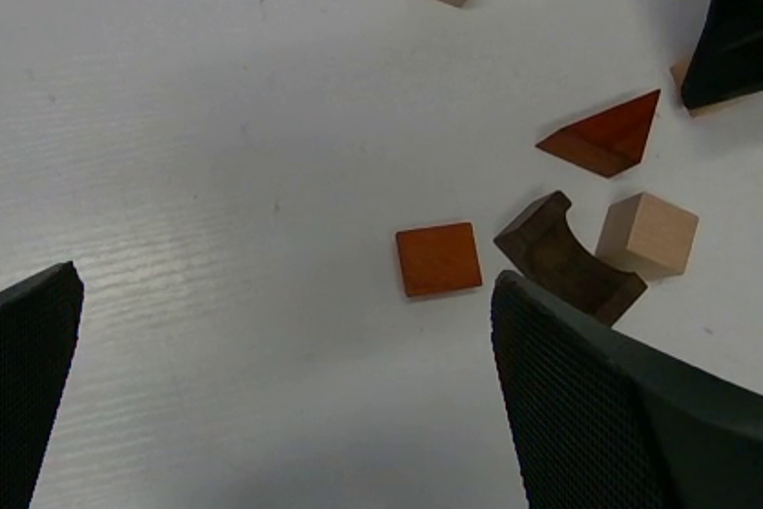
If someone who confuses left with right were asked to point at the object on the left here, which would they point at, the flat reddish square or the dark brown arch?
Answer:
the dark brown arch
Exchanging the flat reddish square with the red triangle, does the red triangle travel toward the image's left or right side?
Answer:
left
